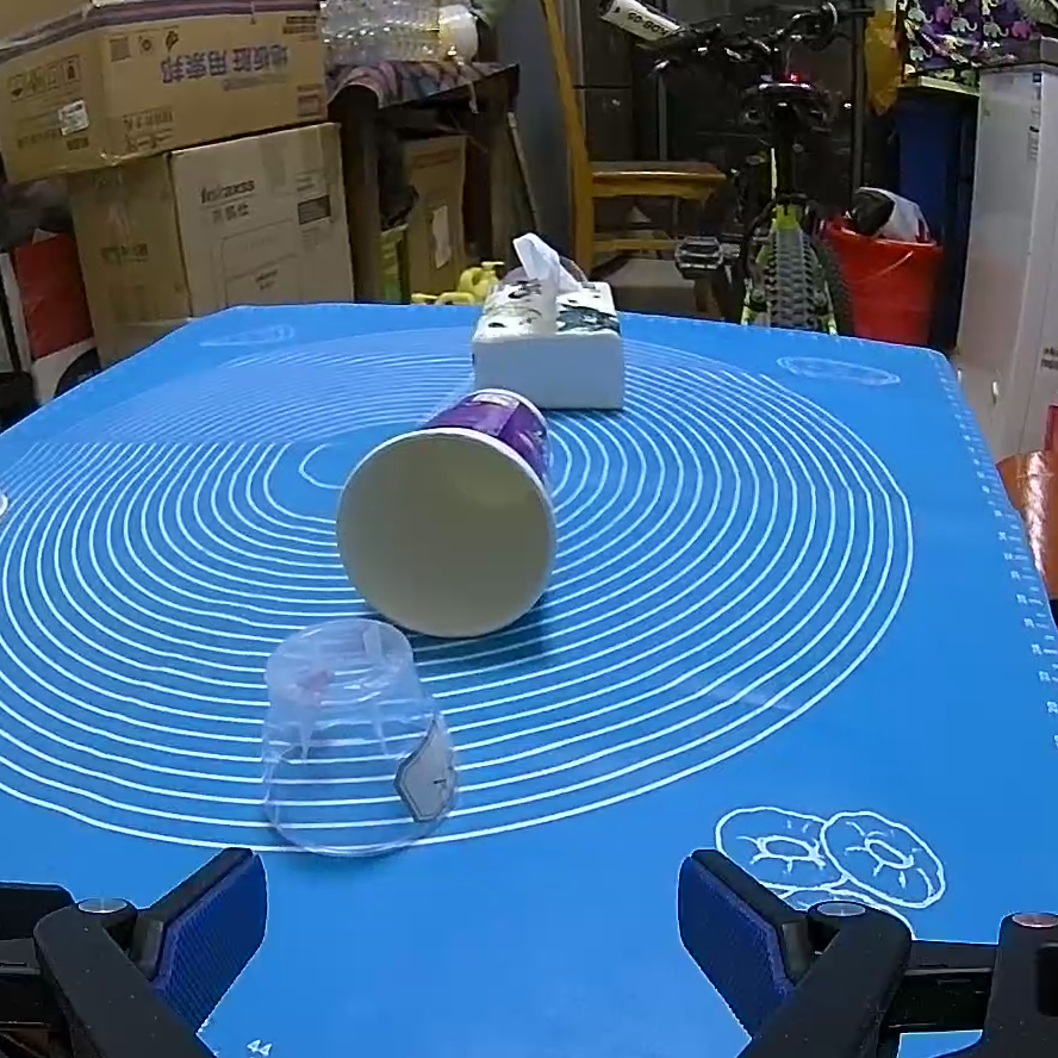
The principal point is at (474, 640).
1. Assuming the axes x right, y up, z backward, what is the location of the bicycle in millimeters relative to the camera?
313, 373, -797
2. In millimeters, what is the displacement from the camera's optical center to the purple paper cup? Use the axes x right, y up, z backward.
-13, 50, -313
